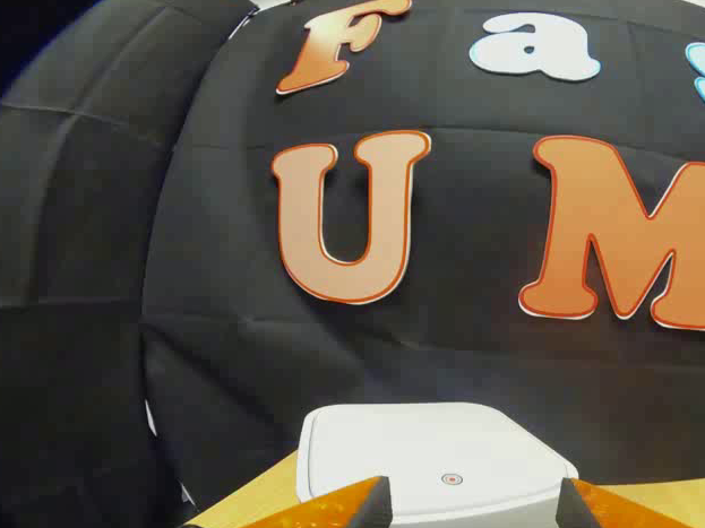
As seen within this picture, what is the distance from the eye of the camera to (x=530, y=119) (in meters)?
0.504

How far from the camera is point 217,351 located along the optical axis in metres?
0.732

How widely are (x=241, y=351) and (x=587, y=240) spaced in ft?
2.246

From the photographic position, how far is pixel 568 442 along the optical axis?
463 mm

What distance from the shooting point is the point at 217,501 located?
73.4 centimetres

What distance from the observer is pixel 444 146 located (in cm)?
55.9

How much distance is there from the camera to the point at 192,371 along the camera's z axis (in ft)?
2.425

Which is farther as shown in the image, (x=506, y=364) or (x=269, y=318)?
(x=269, y=318)

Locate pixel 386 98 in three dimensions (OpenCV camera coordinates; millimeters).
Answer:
(37, -349, 617)

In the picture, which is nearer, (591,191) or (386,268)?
(591,191)

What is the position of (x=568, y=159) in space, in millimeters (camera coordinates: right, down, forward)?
(314, -198, 470)

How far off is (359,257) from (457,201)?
0.640 ft

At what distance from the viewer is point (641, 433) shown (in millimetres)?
406

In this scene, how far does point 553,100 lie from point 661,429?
0.690 metres

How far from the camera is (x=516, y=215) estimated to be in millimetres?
508

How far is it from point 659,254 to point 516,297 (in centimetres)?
24.5

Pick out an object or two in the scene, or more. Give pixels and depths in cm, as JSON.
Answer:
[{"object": "white desktop garbage bin", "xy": [441, 514], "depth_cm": 17.4}]
